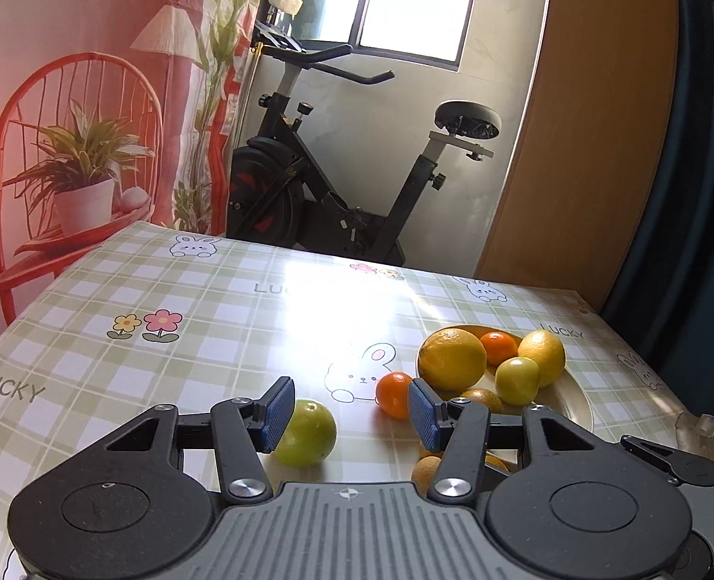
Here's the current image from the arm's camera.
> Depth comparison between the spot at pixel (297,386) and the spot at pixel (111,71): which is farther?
spot at pixel (111,71)
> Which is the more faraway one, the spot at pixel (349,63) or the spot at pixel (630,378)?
spot at pixel (349,63)
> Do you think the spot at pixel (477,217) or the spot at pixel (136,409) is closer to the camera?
spot at pixel (136,409)
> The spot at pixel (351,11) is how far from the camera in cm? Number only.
119.4
